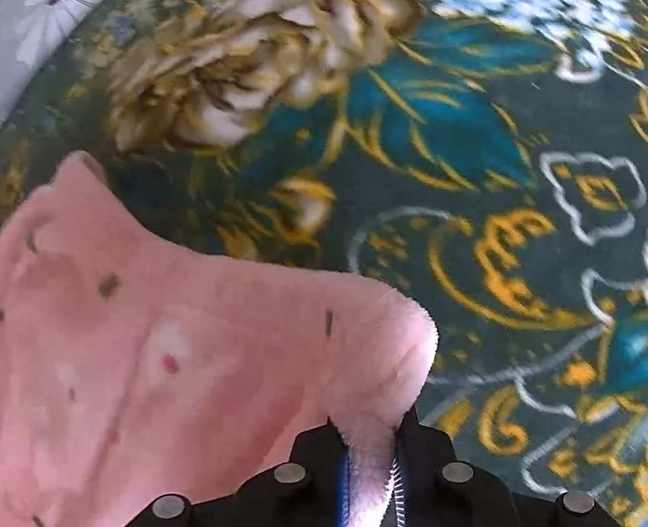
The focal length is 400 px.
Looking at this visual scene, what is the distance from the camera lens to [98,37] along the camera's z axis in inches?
11.69

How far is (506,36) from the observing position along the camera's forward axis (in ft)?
0.57

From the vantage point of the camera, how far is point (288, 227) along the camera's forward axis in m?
0.18

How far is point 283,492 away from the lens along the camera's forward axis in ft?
0.22

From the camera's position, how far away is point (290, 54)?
207mm

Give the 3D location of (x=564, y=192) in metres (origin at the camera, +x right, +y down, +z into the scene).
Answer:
(0.104, -0.032, 0.147)

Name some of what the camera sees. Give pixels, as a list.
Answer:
- blanket (206, 364)

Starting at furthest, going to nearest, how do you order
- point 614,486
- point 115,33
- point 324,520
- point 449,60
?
1. point 115,33
2. point 449,60
3. point 614,486
4. point 324,520

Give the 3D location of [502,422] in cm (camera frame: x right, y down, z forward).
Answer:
(6.9, 6.2, 13.3)

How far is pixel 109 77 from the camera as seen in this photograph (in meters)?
0.27

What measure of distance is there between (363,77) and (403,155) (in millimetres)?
53

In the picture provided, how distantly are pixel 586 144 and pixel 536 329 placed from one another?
9.3 centimetres

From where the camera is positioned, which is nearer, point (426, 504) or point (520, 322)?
point (426, 504)

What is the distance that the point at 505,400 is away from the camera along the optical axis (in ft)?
0.44

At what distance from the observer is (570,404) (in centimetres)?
12.7

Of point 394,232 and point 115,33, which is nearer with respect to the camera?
point 394,232

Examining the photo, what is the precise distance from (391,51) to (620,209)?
142 millimetres

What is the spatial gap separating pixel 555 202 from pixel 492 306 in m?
0.06
